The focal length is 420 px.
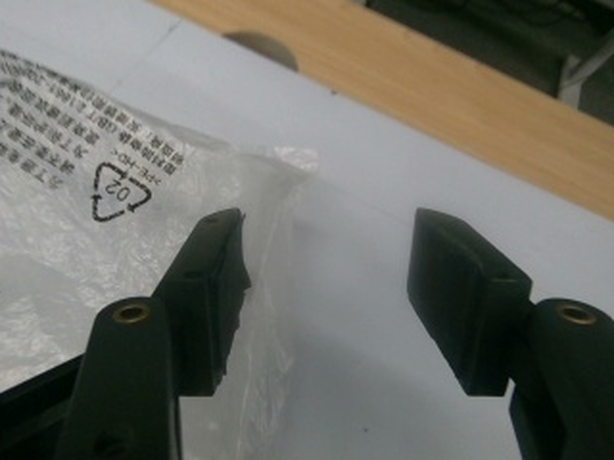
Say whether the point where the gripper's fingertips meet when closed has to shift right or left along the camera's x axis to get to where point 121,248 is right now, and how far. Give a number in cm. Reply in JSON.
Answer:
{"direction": "left", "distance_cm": 6.3}

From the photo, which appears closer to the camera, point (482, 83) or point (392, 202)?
point (392, 202)

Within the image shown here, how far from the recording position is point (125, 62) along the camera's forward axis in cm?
17.5

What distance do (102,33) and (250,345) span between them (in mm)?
150

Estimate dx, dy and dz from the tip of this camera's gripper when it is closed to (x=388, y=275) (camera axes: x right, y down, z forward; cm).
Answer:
(2.5, 1.0, 4.4)

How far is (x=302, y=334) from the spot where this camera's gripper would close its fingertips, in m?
0.040

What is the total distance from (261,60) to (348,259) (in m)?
0.103

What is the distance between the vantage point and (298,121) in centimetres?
18.0

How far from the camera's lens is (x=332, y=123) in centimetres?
18.4

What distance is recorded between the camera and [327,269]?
0.152m

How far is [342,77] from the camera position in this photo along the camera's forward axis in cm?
22.6

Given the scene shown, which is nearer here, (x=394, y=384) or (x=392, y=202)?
(x=394, y=384)

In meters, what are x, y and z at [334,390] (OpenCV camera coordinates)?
(0.009, 0.051, 0.134)

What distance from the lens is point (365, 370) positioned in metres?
0.139

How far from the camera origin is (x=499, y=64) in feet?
4.467

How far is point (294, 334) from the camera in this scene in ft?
0.456

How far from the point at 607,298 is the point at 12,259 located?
0.728 feet

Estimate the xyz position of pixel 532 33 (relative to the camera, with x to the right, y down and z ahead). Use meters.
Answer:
(0.787, -0.688, 1.469)

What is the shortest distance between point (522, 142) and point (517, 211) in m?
0.068

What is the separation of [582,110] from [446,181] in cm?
141.2

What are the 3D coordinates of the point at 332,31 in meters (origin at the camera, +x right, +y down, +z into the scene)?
(0.015, -0.115, 0.241)

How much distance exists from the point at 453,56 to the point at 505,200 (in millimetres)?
116

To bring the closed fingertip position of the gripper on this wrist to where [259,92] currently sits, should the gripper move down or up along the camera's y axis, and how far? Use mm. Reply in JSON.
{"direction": "up", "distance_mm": 67}

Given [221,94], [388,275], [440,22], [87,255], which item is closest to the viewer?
[87,255]

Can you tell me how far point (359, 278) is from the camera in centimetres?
15.3

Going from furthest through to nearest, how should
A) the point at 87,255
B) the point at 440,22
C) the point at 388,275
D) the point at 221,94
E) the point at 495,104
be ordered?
the point at 440,22 → the point at 495,104 → the point at 221,94 → the point at 388,275 → the point at 87,255

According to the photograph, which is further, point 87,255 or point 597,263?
point 597,263
